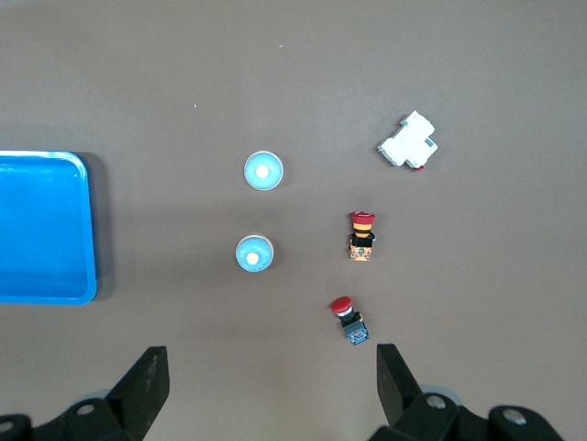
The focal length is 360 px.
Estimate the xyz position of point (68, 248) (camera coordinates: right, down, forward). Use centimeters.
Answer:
(-40.4, 4.7, 62.5)

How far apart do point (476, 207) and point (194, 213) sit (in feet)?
1.552

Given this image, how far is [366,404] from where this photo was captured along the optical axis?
2.151 feet

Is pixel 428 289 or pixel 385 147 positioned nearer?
pixel 385 147

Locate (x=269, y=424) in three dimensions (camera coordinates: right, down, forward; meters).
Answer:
(-0.051, 0.386, 0.672)

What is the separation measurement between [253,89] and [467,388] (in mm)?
644

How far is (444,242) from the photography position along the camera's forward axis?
0.598 meters

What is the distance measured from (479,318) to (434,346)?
0.093m

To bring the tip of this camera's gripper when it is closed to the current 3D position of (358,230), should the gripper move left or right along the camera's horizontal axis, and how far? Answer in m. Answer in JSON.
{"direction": "right", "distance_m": 0.112}

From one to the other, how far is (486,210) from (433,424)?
0.570 meters

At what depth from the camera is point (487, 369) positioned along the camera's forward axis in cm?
63.3

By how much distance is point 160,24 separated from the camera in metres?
0.558

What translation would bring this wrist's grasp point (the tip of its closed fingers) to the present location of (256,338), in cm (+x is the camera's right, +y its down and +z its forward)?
(-6.1, 15.1, 47.9)

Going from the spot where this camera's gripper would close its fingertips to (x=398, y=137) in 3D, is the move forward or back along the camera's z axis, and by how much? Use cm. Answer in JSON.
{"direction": "forward", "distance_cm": 37.7}

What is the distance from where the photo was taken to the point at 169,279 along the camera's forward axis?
2.068ft

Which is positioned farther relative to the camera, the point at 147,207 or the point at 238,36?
the point at 147,207

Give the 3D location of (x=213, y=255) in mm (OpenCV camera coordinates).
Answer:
(-144, 59, 619)

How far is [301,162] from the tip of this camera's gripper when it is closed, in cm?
45.1

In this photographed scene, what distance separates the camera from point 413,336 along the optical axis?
0.629m

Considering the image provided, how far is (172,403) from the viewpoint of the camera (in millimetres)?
673

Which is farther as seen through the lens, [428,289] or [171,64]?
[428,289]

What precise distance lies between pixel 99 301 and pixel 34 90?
1.234 ft

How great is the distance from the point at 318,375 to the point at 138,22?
672 mm

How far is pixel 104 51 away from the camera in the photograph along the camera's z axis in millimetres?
569

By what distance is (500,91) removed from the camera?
55.3 centimetres
